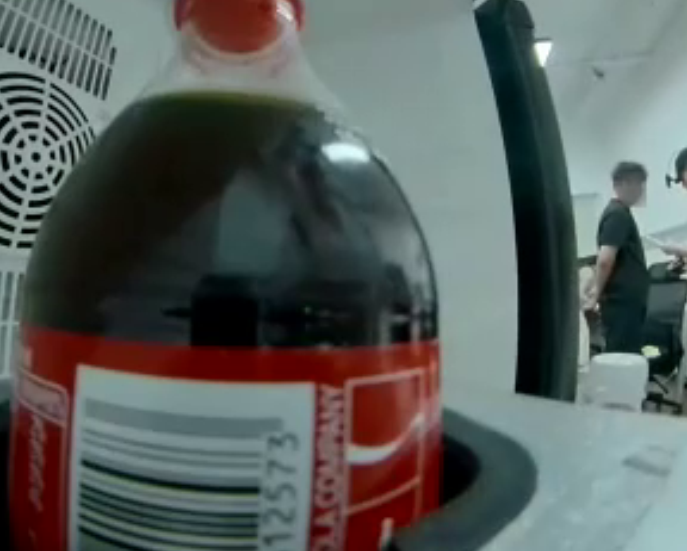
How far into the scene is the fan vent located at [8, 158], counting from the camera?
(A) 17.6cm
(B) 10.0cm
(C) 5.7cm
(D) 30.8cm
B
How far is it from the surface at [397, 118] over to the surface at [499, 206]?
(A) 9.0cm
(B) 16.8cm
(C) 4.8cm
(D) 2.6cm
A
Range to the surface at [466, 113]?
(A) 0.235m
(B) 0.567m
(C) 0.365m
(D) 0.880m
A
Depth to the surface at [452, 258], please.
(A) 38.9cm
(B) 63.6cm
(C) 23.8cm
C
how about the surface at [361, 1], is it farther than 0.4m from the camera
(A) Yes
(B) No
B
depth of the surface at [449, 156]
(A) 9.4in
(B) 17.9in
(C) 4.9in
A
